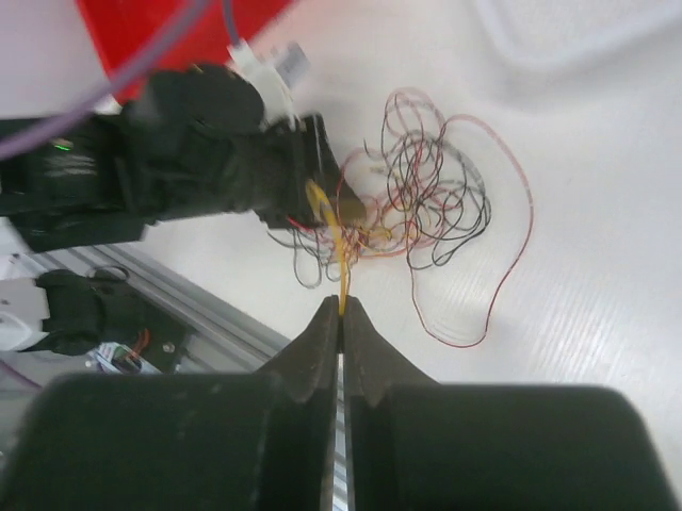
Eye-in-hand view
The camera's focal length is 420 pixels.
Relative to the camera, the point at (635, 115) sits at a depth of 40cm.
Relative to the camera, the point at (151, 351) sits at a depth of 54cm.
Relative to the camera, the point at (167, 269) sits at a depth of 58cm.
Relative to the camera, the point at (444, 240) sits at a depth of 45cm.
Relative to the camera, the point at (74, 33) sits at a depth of 67cm.
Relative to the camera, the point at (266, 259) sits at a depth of 52cm.
